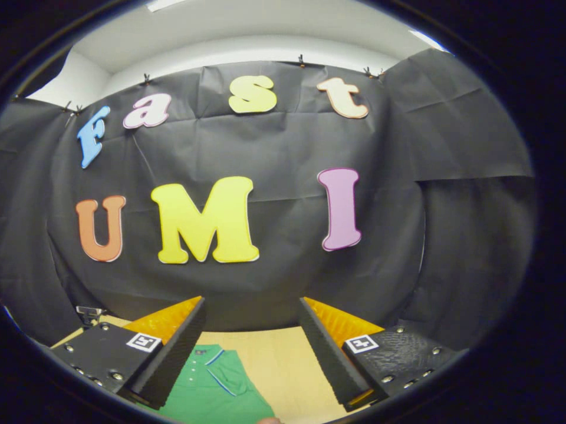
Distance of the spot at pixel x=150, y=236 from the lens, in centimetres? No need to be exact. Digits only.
55
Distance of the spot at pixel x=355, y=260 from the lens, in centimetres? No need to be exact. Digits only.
65
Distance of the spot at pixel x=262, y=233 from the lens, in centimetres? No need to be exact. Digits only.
61
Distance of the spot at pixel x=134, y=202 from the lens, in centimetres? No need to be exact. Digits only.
54
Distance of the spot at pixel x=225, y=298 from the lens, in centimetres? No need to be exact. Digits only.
56
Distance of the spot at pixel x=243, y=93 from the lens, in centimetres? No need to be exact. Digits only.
69
